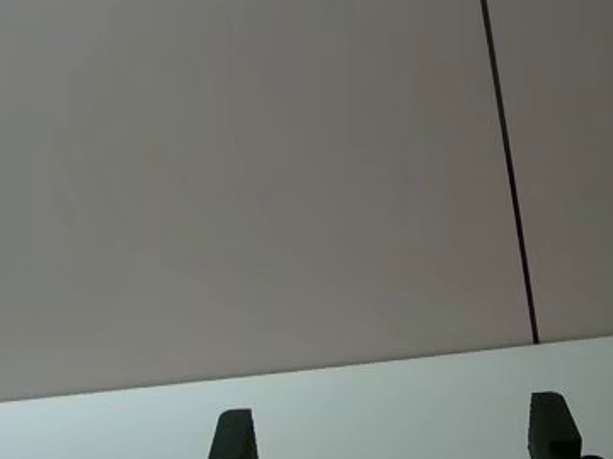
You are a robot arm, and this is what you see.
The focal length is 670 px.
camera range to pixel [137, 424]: 603 millimeters.
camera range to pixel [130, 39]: 526 millimeters.
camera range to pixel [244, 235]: 573 millimeters.
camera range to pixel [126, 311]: 636 millimeters.
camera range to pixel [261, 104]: 522 millimeters.
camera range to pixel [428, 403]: 520 millimeters.
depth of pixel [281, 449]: 520 millimeters.
